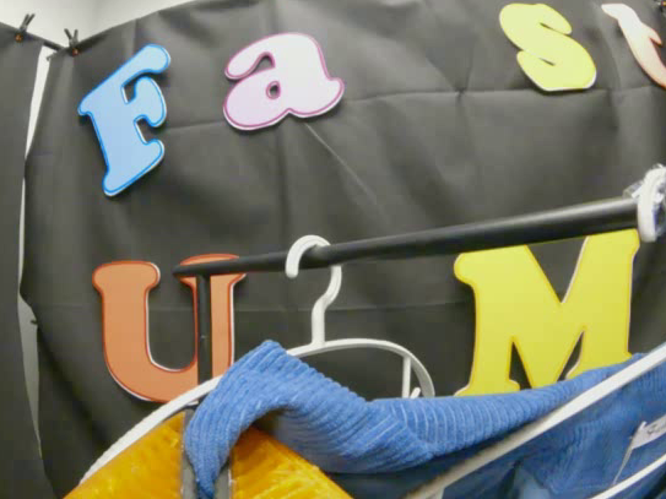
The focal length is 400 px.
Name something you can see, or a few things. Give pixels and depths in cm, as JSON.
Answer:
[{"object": "rail", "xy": [504, 231], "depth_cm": 18.4}]

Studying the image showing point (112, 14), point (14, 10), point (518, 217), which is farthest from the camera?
point (112, 14)

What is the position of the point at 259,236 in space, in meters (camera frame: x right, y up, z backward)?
(-0.111, 0.023, -0.589)

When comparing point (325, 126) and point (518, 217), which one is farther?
point (325, 126)

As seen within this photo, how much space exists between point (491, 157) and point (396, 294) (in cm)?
27.8

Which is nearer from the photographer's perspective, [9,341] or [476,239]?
[476,239]

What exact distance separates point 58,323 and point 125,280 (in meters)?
0.180

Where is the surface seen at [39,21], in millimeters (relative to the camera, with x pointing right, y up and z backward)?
(-1020, 1020, -934)

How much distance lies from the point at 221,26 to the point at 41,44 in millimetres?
489

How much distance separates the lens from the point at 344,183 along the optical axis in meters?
0.588

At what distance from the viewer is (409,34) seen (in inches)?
23.74

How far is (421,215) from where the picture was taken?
572 mm

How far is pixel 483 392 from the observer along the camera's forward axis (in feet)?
1.677

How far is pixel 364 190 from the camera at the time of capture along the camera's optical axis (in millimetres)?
584

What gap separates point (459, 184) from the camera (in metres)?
0.569

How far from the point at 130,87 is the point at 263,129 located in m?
0.308

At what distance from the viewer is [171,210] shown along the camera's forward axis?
603mm

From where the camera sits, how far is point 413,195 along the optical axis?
0.577 metres
